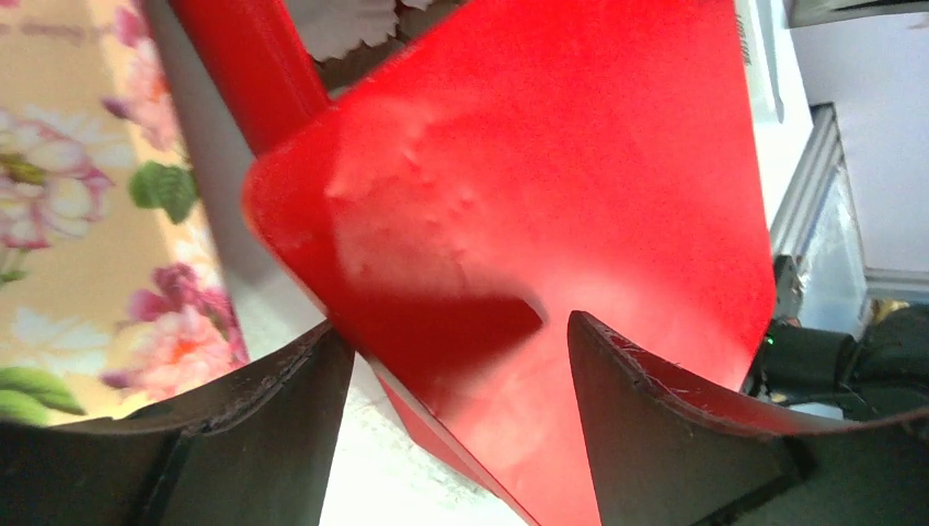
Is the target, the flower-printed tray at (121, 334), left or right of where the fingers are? Left
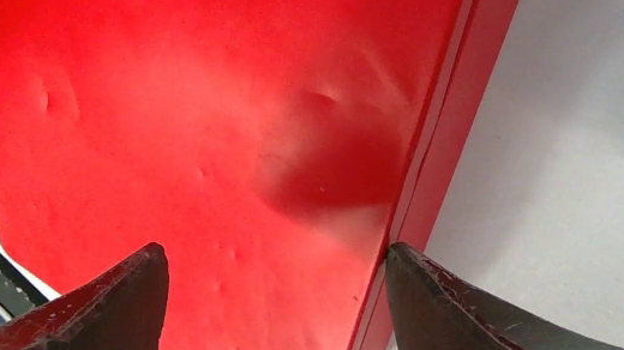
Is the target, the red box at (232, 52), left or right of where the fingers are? Left
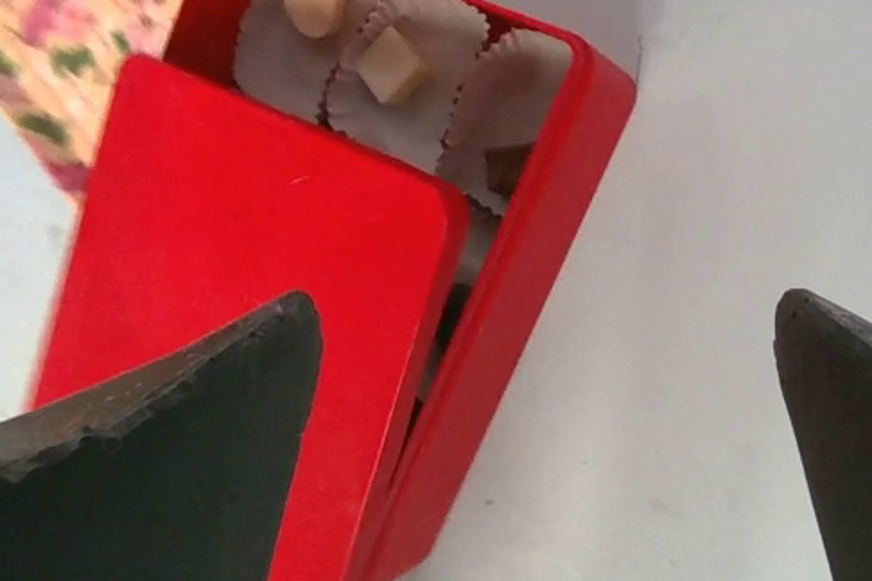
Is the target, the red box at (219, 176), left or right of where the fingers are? Left
